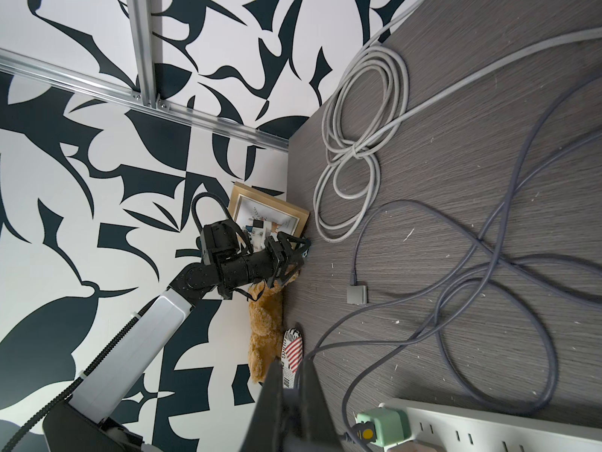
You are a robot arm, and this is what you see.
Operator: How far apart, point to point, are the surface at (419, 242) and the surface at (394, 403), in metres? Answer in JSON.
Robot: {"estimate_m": 0.200}
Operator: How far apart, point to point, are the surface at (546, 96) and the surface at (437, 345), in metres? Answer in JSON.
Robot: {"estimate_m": 0.264}
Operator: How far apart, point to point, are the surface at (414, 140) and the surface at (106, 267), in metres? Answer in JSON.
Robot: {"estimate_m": 0.689}
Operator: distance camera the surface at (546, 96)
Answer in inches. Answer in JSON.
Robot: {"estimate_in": 9.6}
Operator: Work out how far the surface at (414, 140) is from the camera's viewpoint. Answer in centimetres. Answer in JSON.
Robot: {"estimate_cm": 37.2}
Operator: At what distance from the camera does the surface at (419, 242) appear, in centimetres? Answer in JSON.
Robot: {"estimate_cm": 34.7}
